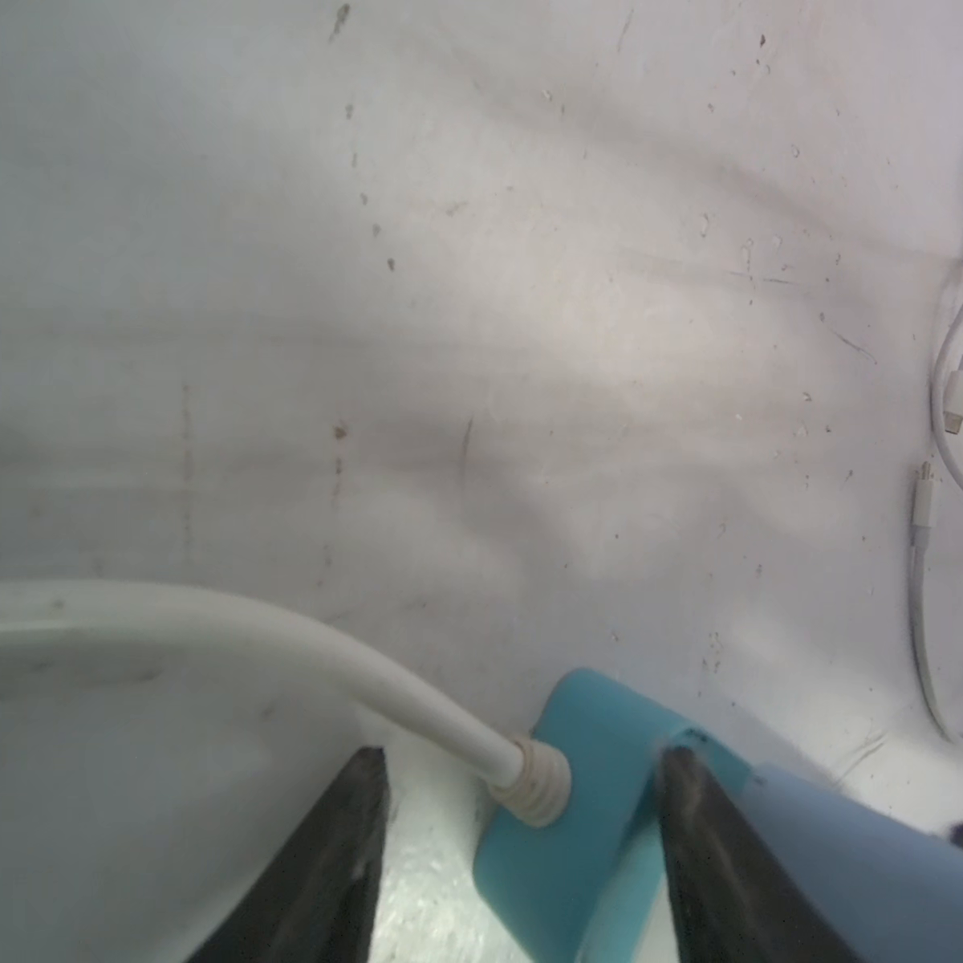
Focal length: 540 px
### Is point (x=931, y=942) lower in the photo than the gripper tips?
Yes.

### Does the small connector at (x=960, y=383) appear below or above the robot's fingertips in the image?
In the image, the small connector at (x=960, y=383) is above the robot's fingertips.

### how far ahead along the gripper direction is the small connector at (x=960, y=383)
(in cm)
15.9 cm ahead.

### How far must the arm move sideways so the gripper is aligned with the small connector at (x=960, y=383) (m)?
Close to 0.183 m right.

